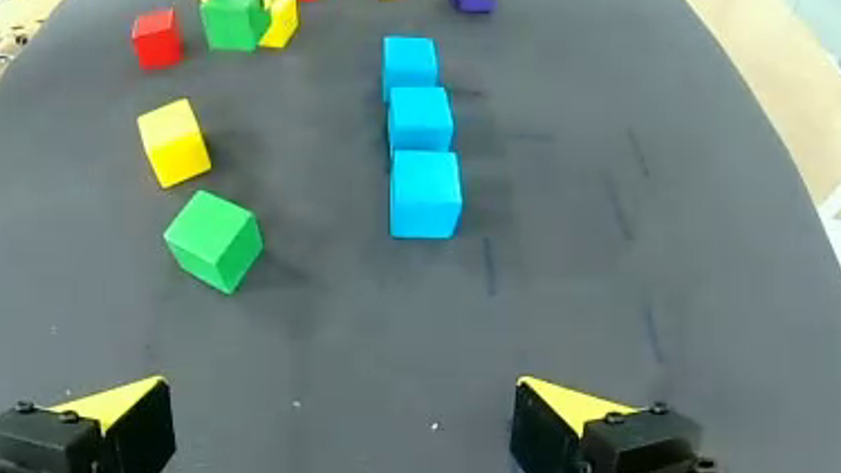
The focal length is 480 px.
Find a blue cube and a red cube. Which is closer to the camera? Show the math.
Blue cube: pixel (427, 202), depth ≈ 20.7 cm
Red cube: pixel (153, 34), depth ≈ 28.6 cm
Depths: 20.7 < 28.6
Answer: blue cube
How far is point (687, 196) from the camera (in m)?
0.24
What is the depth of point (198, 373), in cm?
19.0
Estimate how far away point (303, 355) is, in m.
0.20
